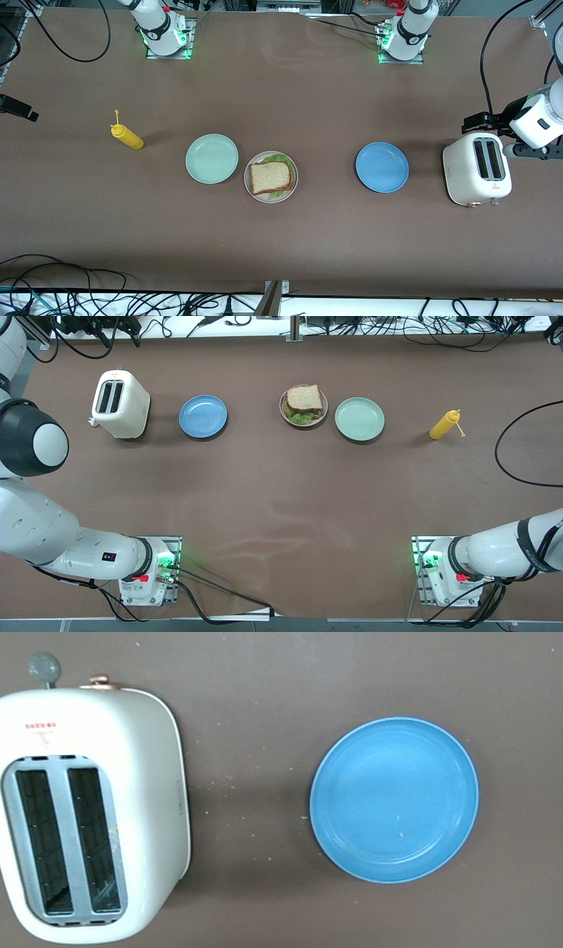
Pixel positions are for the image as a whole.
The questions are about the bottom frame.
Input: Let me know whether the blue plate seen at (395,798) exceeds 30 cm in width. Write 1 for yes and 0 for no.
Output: 0
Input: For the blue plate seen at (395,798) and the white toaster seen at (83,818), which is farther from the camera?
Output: The blue plate
